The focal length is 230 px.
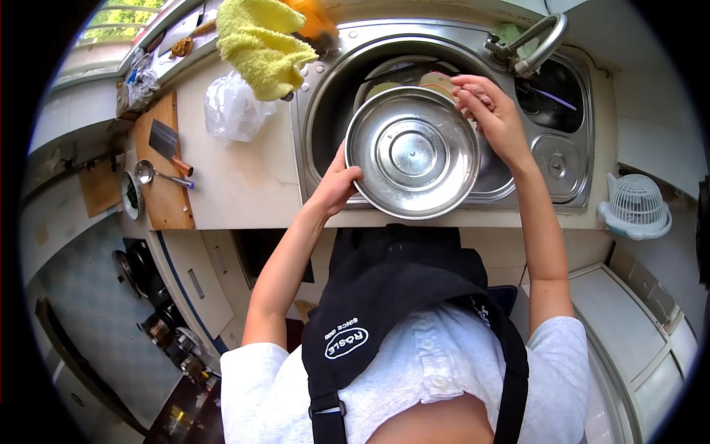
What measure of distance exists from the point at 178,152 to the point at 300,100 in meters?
0.469

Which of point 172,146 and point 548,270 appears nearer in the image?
point 548,270

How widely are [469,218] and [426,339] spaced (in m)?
0.404

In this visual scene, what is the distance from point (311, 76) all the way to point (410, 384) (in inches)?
22.25

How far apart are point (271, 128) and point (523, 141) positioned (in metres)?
0.517

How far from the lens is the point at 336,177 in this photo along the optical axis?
35.0cm

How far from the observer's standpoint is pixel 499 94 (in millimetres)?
199

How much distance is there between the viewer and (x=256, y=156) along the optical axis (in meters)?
0.518

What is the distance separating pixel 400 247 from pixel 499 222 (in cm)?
30.7

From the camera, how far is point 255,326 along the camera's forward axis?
0.310m

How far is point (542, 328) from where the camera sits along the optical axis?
21.4 centimetres

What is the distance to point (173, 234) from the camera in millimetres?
899

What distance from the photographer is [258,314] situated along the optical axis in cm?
31.9

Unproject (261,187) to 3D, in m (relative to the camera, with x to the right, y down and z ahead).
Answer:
(-0.282, -0.125, 0.553)

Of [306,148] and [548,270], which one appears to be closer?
[548,270]

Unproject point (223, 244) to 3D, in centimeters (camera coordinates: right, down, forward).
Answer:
(-98.2, 7.3, 133.1)

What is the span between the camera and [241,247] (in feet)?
5.184

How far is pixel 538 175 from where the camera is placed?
228mm

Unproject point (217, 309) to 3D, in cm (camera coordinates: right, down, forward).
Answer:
(-100.0, 50.6, 121.4)

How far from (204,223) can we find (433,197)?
0.711 metres
